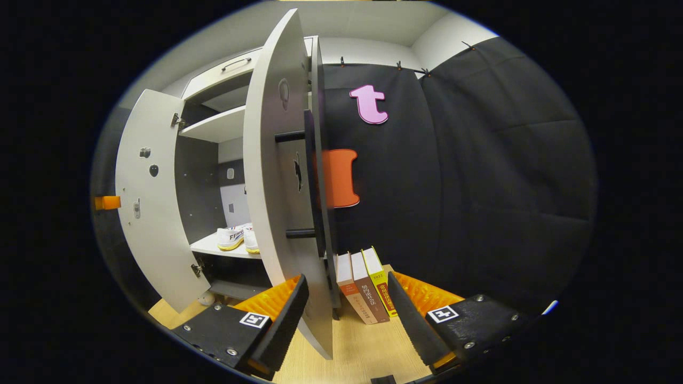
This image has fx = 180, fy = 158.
(1) Is the surface at x=372, y=138 nearer the camera than the surface at x=361, y=263, or is it the reverse?
Solution: surface at x=361, y=263
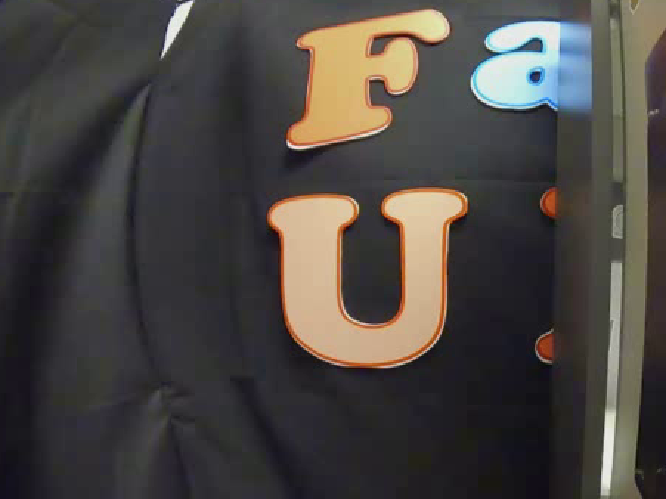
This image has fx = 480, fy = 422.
(2) Is the surface at x=513, y=90 nearer the camera than the surface at x=228, y=244, or is it the reverse?
Solution: surface at x=513, y=90
